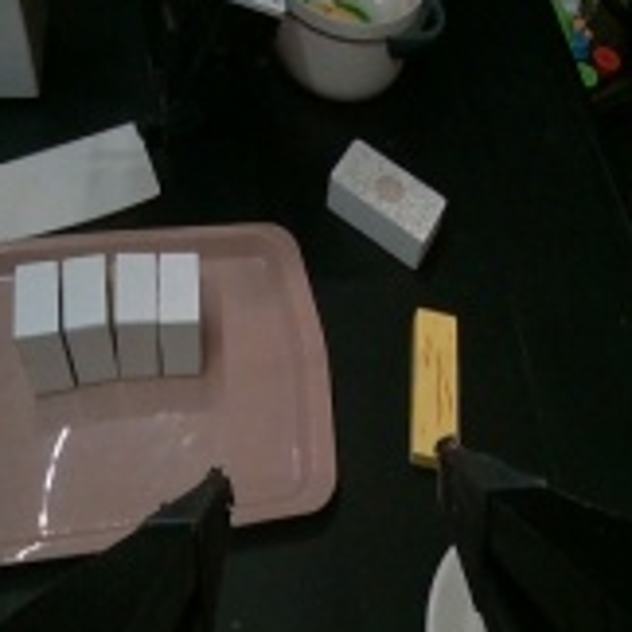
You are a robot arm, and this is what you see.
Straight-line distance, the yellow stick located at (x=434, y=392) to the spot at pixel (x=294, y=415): 8.3 cm.
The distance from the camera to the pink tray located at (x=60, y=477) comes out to 31.2 cm.
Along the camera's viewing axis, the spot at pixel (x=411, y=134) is 46.8 cm out.
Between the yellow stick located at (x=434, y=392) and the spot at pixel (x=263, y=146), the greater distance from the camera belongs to the spot at pixel (x=263, y=146).
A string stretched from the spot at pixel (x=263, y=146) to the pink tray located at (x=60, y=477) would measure 22.1 cm.
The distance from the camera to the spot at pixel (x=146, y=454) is 32.4 cm.
